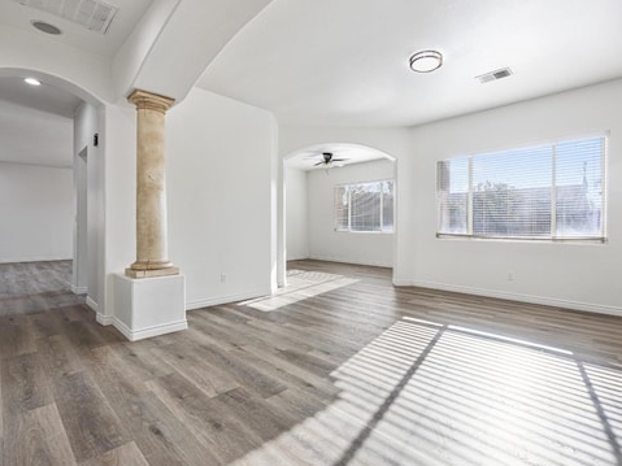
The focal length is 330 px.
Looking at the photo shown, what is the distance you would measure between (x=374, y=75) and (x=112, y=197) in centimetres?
323

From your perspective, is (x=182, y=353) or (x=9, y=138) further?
(x=9, y=138)

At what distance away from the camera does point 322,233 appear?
9.90 metres

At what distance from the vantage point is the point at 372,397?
212cm

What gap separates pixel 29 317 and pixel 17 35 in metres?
3.07

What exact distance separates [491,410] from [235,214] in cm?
381

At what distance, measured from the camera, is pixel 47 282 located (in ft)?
22.5

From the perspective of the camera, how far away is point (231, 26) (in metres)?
2.49

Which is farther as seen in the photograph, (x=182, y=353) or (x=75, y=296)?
(x=75, y=296)

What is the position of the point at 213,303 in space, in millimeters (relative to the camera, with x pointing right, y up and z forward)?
(-1261, -935, 4603)

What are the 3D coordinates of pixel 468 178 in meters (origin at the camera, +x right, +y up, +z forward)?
(2.60, 0.90, 5.07)

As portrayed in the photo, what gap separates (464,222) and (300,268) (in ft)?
14.3

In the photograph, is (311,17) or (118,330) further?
(118,330)

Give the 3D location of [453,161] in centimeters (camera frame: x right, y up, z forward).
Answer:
(244, 121, 526)

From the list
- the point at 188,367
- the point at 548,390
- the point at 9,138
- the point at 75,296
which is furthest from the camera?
the point at 9,138

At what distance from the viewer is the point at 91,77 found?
3748 millimetres

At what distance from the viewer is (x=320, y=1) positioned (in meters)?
2.50

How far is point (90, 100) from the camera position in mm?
3919

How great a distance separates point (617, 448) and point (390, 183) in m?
7.18

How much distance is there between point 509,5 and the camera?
2376 mm

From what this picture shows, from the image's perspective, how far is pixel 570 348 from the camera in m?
2.72

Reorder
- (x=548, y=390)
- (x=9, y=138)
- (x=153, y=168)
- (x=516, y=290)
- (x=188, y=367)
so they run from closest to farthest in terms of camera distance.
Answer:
(x=548, y=390) → (x=188, y=367) → (x=153, y=168) → (x=516, y=290) → (x=9, y=138)

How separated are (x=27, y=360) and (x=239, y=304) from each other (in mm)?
2118
